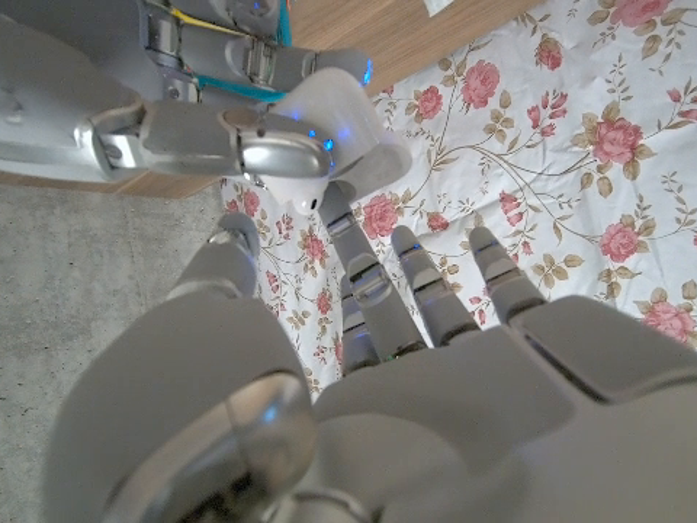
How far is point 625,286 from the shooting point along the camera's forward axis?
1.427ft

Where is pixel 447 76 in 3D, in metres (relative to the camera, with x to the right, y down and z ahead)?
(0.173, -0.293, 0.553)

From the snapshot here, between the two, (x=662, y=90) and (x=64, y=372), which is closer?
(x=662, y=90)

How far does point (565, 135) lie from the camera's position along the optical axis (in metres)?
0.461

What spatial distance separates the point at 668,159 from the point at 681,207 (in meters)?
0.060

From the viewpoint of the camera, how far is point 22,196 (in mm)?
699

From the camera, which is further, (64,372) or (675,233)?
(64,372)

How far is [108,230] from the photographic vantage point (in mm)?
807

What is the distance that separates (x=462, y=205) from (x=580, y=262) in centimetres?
19.9

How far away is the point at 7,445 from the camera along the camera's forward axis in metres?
0.612

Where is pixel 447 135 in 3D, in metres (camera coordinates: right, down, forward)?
(0.178, -0.204, 0.567)

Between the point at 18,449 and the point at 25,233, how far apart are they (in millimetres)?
378

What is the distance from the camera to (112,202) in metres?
0.827

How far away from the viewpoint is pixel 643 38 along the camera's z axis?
40.4 cm

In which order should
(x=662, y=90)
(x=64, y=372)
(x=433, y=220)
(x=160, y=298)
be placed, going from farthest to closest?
(x=160, y=298)
(x=64, y=372)
(x=433, y=220)
(x=662, y=90)

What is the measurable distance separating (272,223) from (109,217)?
38.3 cm

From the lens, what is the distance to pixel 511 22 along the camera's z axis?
1.602ft
